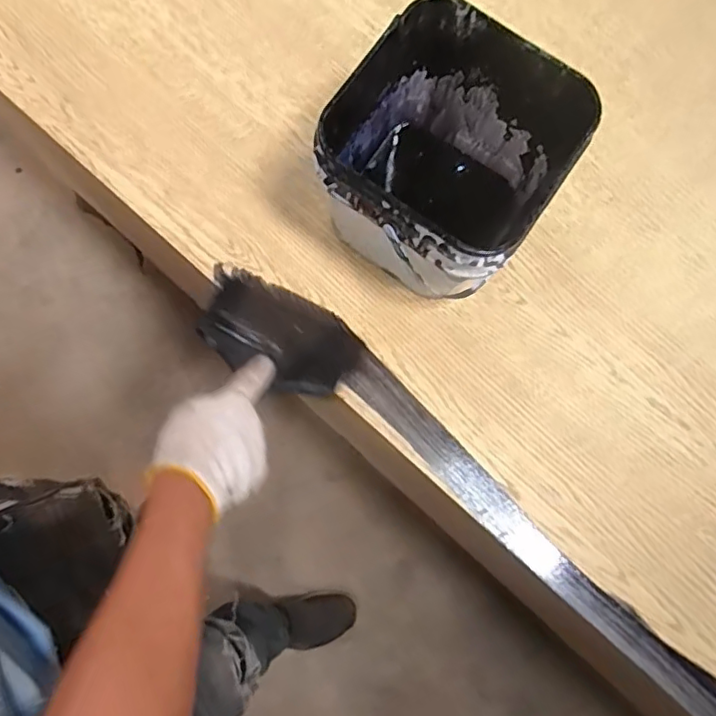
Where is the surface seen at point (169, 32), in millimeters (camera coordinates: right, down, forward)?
(-236, -408, 720)

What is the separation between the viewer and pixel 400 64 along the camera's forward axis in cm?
58.6

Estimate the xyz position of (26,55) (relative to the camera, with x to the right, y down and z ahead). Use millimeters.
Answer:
(-407, -372, 703)

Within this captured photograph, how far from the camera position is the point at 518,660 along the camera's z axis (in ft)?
4.04

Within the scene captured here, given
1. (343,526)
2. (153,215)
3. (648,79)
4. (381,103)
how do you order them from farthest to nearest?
(343,526)
(648,79)
(153,215)
(381,103)

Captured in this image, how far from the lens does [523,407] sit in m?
0.67

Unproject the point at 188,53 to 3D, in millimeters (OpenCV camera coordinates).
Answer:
(-211, -380, 718)

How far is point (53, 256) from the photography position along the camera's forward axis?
4.303 feet

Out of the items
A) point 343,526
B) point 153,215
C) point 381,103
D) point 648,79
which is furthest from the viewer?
point 343,526

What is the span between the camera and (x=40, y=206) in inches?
52.09

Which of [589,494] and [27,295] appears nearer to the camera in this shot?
[589,494]

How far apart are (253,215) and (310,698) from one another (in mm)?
1016

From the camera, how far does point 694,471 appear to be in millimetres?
661

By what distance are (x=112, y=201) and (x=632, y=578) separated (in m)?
1.18

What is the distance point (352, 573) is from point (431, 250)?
91.2cm

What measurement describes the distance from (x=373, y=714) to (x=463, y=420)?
86.2 cm

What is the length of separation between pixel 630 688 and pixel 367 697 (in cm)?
50.8

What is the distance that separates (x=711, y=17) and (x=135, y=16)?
0.75 m

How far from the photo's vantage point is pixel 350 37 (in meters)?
0.73

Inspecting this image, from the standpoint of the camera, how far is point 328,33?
73.3 cm

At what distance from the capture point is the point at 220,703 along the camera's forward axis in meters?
0.73

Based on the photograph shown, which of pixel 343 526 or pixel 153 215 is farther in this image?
pixel 343 526
